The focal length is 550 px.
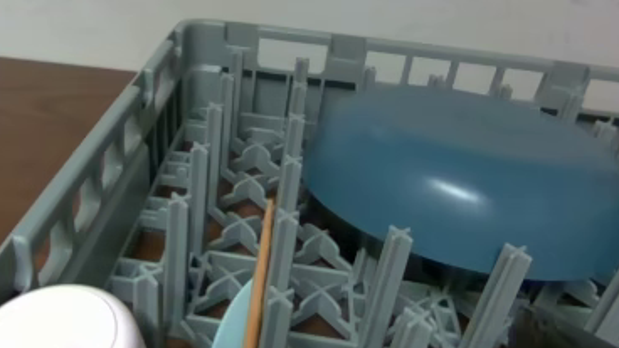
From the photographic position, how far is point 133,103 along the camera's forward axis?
32.1 centimetres

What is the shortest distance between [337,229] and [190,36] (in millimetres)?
212

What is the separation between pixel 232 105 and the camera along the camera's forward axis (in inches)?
17.91

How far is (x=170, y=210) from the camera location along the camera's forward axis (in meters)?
0.276

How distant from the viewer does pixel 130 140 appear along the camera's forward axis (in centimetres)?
32.3

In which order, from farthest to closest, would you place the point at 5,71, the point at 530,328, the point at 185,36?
1. the point at 5,71
2. the point at 185,36
3. the point at 530,328

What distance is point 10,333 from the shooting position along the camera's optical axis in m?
0.161

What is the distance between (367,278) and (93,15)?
42.2cm

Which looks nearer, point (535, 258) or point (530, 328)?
point (530, 328)

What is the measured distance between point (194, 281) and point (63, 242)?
0.097m

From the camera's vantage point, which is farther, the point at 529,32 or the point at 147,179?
the point at 529,32

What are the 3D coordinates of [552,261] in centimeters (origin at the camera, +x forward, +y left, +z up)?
(28.0, -11.4, -4.1)

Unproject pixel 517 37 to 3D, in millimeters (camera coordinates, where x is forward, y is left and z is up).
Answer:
(589, -209, 140)

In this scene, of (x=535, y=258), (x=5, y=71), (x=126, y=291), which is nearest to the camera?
(x=535, y=258)

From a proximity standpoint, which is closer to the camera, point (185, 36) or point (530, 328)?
point (530, 328)

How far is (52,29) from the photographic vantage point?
569 mm

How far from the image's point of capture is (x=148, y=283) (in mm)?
269

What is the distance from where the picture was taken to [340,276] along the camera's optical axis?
0.338 m

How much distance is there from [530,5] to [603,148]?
0.912 feet

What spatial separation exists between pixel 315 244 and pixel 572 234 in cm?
14.3

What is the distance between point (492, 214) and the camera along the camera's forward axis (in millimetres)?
278

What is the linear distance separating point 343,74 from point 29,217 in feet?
1.058

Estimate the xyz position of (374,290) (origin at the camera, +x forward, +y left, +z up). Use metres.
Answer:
(0.280, -0.031, -0.057)
